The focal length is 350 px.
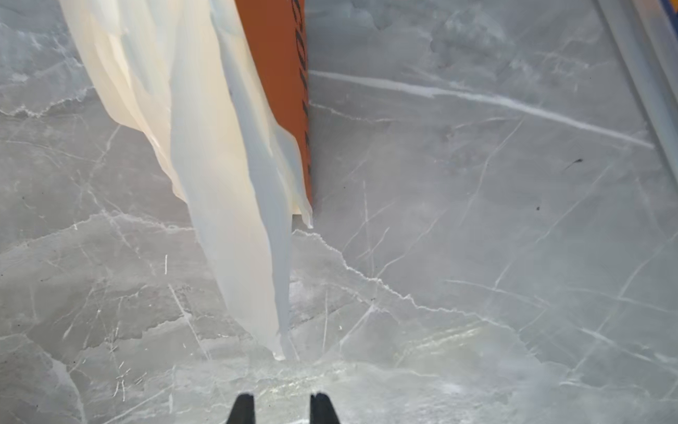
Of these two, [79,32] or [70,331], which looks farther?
[70,331]

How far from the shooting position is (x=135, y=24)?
0.101 metres

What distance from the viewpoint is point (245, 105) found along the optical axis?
0.108 meters

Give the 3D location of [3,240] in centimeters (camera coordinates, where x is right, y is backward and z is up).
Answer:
(-23.9, -21.7, -1.9)

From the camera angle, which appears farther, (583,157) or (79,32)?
(583,157)

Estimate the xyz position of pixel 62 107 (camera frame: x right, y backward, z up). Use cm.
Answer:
(-19.0, -21.6, 6.7)

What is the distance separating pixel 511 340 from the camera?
207 millimetres

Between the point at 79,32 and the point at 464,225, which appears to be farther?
the point at 464,225

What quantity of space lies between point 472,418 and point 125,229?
0.235 metres

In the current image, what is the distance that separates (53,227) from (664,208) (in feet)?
1.184

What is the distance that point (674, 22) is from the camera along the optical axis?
252 mm

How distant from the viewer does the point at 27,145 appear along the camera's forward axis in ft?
0.711

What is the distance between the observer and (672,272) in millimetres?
206

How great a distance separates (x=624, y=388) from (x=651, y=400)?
13 millimetres

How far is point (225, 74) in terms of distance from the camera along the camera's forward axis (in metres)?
0.101

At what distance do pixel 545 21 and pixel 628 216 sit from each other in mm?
106

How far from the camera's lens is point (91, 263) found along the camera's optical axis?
0.215m

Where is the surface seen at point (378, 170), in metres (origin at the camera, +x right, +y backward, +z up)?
(0.021, -0.210, 0.023)

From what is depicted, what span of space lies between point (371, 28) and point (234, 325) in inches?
7.35

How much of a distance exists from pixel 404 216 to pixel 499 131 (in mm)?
67

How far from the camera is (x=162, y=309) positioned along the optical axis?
0.699 feet
